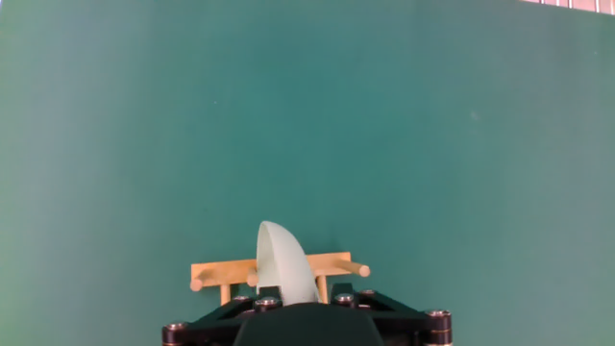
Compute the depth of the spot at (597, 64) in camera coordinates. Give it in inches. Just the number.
21
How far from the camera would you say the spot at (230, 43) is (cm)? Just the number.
47
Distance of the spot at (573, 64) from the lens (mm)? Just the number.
537
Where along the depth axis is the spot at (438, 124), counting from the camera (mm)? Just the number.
497
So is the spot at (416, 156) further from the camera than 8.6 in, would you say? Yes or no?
yes
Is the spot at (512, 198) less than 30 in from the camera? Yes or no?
yes
